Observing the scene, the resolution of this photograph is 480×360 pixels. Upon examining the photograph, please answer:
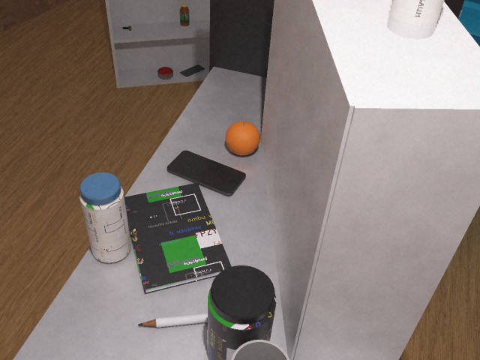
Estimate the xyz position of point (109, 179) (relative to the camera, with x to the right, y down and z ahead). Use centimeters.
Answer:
(-19.9, -0.1, 78.9)

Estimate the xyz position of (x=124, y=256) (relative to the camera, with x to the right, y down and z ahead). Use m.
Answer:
(-0.194, 0.127, 0.863)

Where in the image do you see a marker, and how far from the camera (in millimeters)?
[177, 320], 776 millimeters

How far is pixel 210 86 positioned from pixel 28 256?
1.117 m

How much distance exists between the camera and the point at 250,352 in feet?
2.173

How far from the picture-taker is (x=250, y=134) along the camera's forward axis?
1040 millimetres

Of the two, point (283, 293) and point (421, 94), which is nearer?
point (421, 94)

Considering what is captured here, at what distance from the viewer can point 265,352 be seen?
66.4 cm

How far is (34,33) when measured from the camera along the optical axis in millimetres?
3189

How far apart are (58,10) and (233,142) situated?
2.871m

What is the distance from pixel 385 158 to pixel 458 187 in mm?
89

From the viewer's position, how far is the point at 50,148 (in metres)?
2.402

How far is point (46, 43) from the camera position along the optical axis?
3.108 metres

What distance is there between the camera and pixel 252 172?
41.13 inches

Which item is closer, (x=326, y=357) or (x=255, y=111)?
(x=326, y=357)

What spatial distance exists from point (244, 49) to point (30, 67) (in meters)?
2.034

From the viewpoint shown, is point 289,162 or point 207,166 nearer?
point 289,162

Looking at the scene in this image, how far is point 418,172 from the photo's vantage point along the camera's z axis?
487mm

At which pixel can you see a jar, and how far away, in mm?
(105, 217), 782 mm
